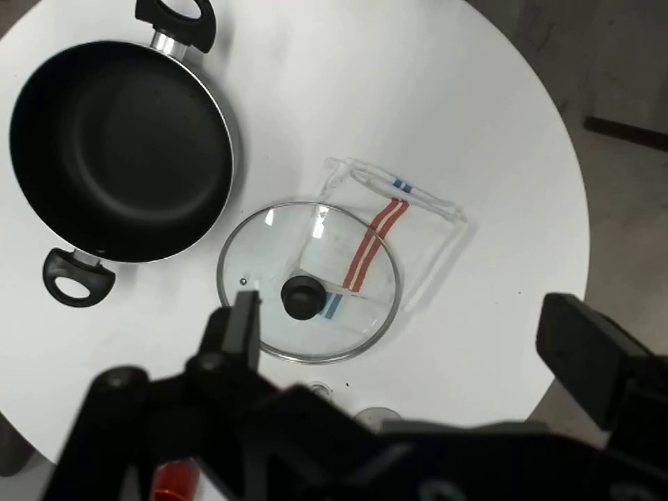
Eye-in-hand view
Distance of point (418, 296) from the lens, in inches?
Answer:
roughly 27.1 in
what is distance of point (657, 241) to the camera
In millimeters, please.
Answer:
roughly 1485 mm
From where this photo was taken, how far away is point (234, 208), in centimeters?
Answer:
roughly 67.6 cm
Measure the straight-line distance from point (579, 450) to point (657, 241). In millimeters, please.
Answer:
roughly 1633 mm
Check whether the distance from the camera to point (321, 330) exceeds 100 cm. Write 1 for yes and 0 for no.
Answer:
0
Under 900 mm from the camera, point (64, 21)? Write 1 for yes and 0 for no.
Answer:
1
